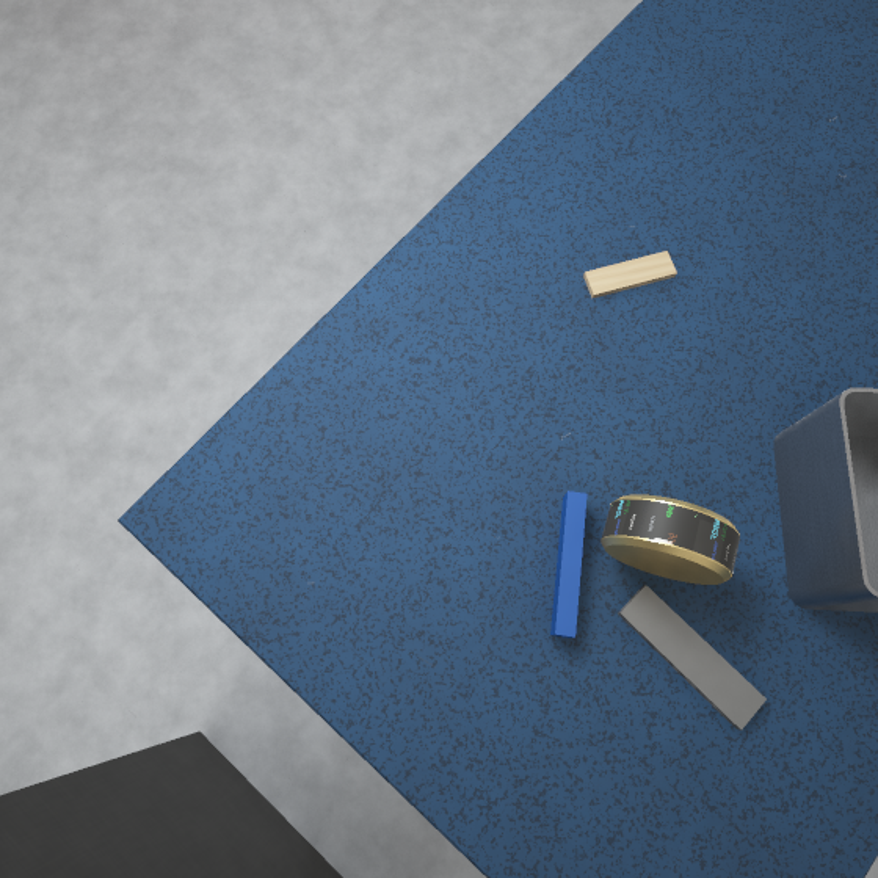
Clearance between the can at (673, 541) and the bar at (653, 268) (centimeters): 17.9
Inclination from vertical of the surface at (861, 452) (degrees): 90
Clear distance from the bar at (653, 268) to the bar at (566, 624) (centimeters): 17.0
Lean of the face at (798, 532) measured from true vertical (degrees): 0
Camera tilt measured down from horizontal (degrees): 73
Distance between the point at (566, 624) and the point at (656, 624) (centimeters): 6.6
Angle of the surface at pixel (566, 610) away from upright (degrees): 89
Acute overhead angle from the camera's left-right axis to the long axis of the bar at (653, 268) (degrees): 16
